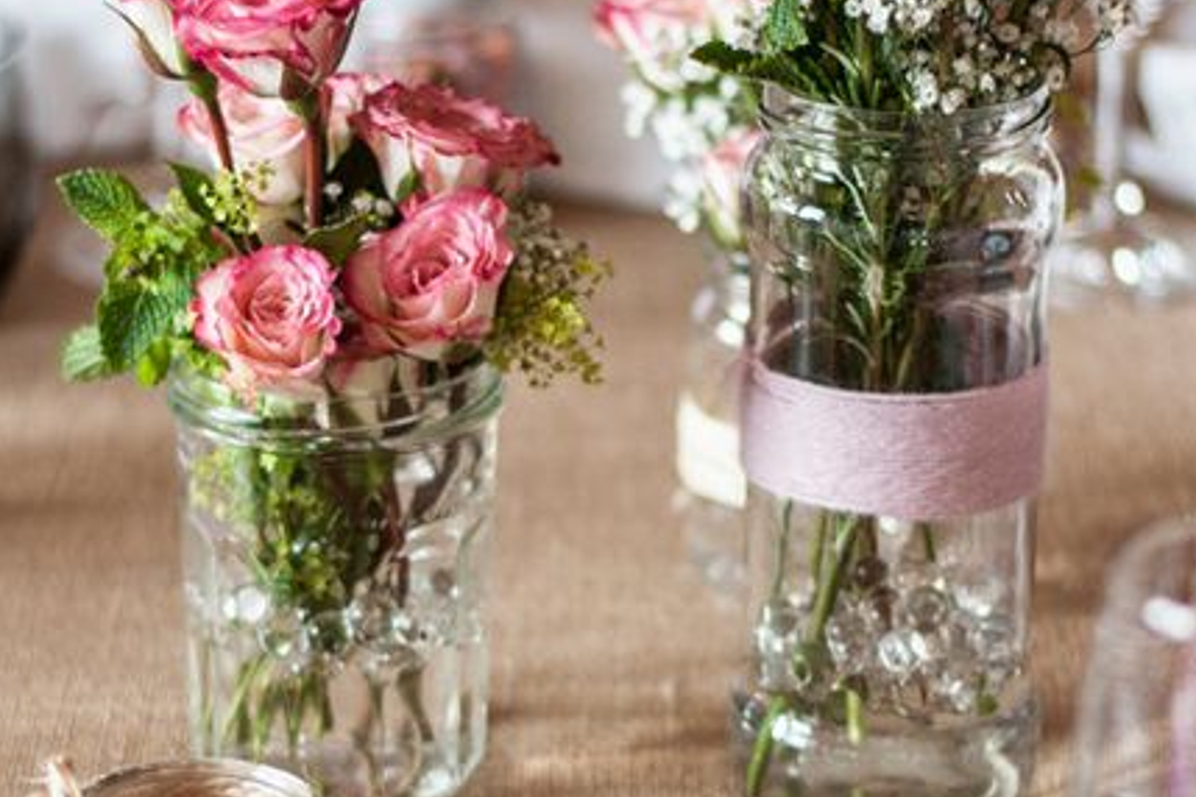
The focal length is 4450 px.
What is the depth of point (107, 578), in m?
1.24
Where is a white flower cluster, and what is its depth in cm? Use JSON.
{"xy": [1002, 6], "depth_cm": 103.5}
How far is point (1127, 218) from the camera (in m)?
1.47
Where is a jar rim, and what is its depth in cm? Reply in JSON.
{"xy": [366, 427], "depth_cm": 106.6}
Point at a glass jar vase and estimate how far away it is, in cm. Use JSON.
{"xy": [715, 422], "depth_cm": 126.3}
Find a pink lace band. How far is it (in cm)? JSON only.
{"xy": [896, 447], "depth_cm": 105.3}
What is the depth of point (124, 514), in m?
1.28
